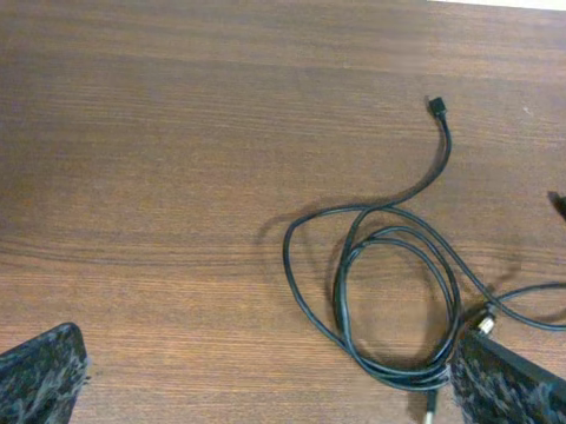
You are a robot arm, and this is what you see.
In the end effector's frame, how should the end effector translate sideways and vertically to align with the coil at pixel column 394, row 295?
11.5 cm right, 16.4 cm down
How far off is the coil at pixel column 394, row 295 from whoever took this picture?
37.3 cm
